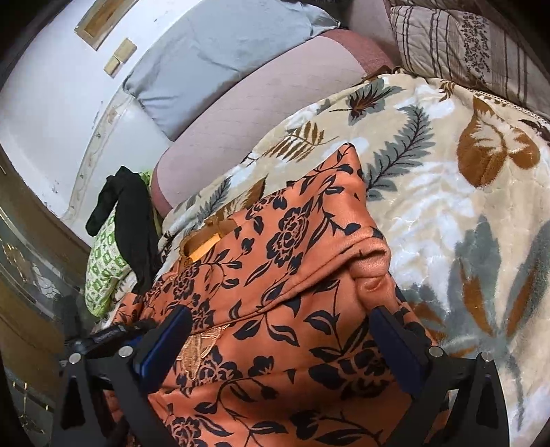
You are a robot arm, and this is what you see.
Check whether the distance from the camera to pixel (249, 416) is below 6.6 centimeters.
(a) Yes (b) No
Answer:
(b)
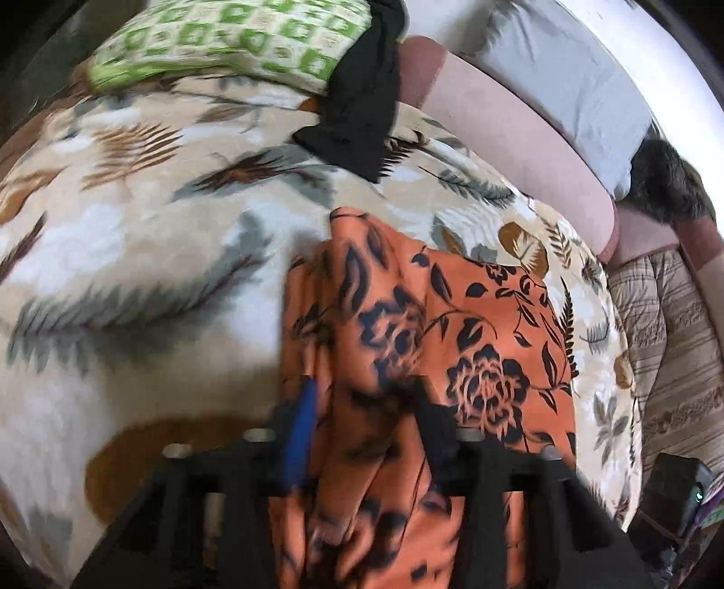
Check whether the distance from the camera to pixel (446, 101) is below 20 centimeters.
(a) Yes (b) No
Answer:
(b)
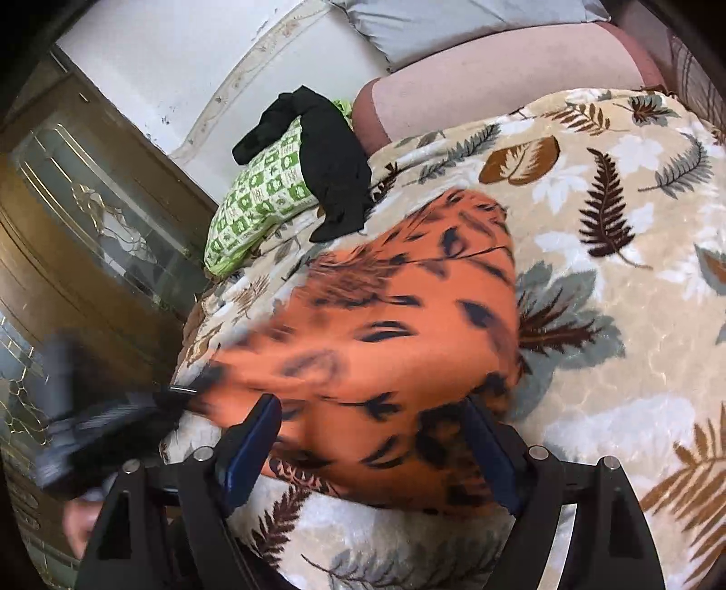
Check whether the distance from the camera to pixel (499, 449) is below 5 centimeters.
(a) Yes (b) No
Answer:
(b)
